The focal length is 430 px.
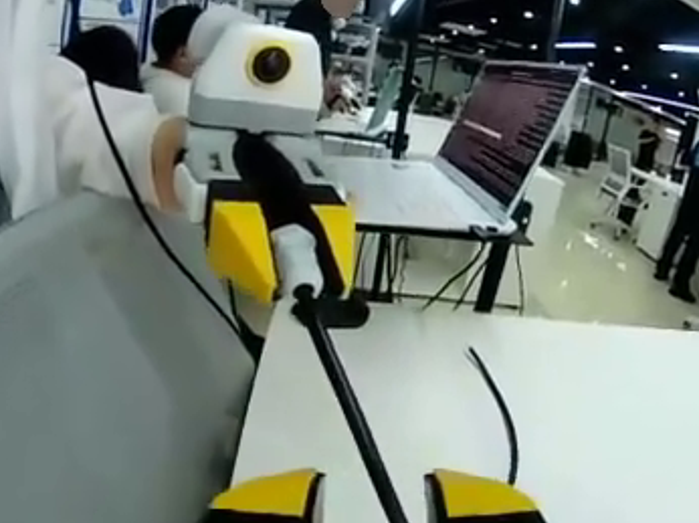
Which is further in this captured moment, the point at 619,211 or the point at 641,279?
the point at 619,211

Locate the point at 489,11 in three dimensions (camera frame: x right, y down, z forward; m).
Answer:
(1.581, -2.986, 4.205)

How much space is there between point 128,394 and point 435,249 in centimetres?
242.9

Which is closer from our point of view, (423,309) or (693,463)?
(693,463)

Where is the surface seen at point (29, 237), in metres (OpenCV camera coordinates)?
(-0.210, -0.019, 0.221)

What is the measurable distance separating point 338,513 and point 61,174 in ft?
1.144

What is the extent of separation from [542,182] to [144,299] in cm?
194.0

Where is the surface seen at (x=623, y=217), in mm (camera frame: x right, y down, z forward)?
(2968, -529, 3953)

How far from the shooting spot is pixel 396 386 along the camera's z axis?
45.8 cm

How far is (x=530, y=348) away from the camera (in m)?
0.552

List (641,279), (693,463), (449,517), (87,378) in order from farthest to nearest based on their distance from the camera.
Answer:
(641,279) → (693,463) → (87,378) → (449,517)

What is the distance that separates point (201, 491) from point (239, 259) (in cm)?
25.3

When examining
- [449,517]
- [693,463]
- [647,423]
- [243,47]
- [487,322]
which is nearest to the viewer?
[449,517]

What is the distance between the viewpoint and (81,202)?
10.70 inches

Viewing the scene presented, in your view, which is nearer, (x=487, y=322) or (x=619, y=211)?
(x=487, y=322)

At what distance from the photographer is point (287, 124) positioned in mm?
238

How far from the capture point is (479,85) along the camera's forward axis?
2.442 ft

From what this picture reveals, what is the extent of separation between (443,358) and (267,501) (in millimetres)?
455

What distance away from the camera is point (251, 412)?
39.6cm

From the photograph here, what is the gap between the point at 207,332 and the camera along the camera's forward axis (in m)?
0.397

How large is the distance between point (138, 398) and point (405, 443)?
246mm

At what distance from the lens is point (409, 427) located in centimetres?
40.1

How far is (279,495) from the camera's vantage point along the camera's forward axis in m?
0.087
